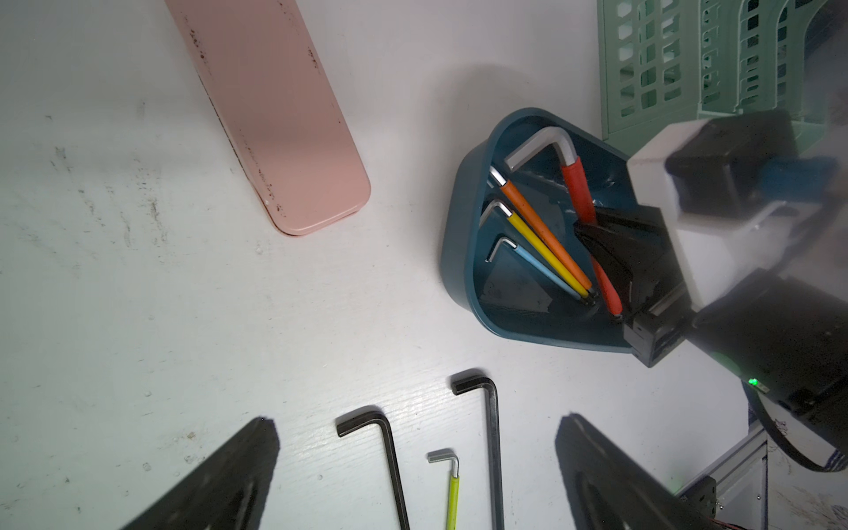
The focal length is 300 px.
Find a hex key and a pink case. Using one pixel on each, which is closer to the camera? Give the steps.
Hex key: at (372, 416), depth ≈ 24.6 cm
Pink case: at (248, 43), depth ≈ 17.8 cm
Comparison: 17.8 < 24.6
Answer: pink case
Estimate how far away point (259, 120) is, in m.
0.183
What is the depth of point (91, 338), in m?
0.178
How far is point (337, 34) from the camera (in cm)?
22.5
